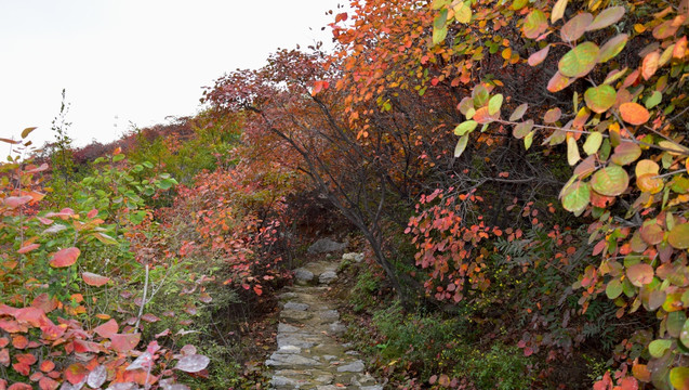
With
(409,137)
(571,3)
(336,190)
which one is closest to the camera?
(571,3)

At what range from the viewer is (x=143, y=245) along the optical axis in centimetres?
541

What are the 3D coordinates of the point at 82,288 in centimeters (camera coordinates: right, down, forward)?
(-169, 61, 310)

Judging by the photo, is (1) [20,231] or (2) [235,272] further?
(2) [235,272]

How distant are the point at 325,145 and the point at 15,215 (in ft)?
14.1

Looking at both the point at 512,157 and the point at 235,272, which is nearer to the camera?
the point at 512,157

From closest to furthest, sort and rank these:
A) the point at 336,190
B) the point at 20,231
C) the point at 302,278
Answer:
the point at 20,231 < the point at 336,190 < the point at 302,278

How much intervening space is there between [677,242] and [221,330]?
581 centimetres

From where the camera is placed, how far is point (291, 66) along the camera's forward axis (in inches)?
221

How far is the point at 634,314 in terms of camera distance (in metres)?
3.61

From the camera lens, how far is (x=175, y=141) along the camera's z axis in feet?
50.2

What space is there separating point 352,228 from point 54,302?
362 inches

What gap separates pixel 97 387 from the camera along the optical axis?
1826 millimetres

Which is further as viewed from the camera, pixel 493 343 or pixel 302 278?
pixel 302 278

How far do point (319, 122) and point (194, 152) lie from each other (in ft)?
25.8

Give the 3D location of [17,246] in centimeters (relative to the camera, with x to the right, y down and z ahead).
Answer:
(-168, 26, 247)

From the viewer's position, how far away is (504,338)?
180 inches

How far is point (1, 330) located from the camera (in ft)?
6.94

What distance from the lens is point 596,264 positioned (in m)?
3.68

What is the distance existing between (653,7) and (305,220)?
357 inches

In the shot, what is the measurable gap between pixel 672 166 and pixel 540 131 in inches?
123

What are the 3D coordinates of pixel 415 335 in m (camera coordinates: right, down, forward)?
(0.76, 1.49, 5.11)

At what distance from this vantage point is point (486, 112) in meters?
1.53
